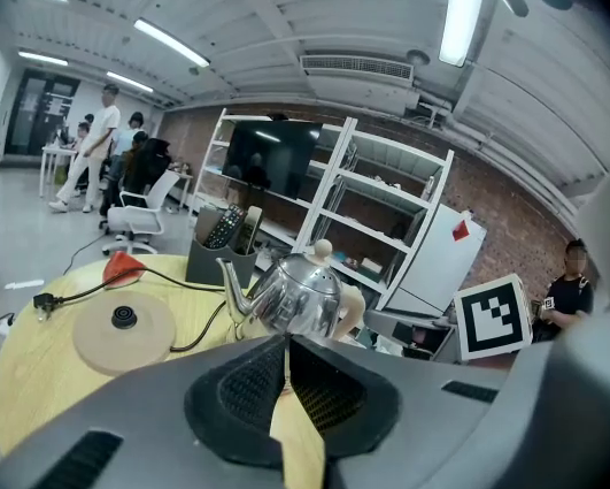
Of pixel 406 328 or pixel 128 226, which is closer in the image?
pixel 406 328

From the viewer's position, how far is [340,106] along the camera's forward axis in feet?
6.691

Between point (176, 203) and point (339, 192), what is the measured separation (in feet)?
11.602

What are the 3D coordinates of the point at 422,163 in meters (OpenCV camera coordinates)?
(1.148, -0.777, 1.461)

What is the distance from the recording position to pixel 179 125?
354.1 cm

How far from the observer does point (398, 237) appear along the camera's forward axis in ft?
5.661

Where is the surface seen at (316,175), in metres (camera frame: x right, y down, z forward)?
(0.164, -0.925, 2.249)

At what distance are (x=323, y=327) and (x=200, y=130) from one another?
4.728 meters

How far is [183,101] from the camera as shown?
3382 mm

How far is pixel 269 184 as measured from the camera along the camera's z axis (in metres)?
1.633

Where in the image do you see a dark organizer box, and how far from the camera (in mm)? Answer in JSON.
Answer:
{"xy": [201, 265], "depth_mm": 346}

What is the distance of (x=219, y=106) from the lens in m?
2.989

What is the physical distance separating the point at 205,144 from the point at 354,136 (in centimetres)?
326.3

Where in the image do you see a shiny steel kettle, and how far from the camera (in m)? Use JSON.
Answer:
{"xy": [295, 292], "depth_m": 0.199}

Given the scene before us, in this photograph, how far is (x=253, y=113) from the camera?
8.843ft

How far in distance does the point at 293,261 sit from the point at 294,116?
3025mm

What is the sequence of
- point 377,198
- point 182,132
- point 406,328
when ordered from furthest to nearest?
point 182,132 > point 377,198 > point 406,328

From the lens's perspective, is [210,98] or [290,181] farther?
[210,98]

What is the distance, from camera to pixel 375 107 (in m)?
1.881
